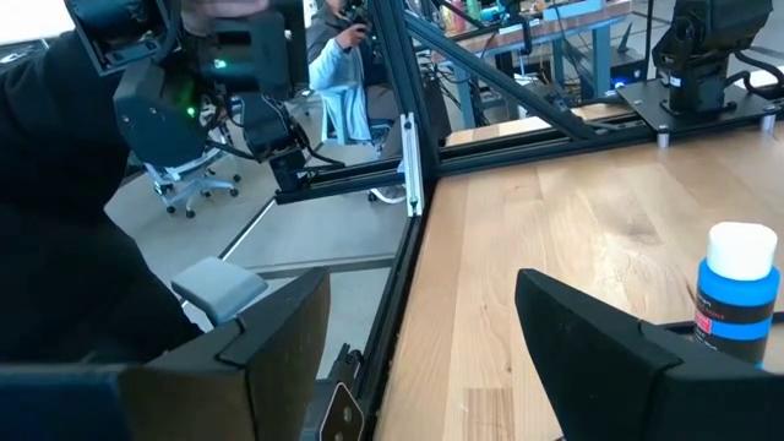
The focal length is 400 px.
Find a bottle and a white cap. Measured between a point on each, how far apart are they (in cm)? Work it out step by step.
Bottle: at (739, 279), depth: about 21.1 cm
White cap: at (741, 243), depth: about 20.5 cm
Gap across the image: about 2.0 cm
Depth gap = 21.1 - 20.5 = 0.6 cm
Straight-line distance = sqrt(gap across the image^2 + depth gap^2) = sqrt(2.0^2 + 0.6^2) = 2.1 cm
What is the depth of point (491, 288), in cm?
37.4
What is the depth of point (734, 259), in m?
0.21
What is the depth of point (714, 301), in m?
0.22
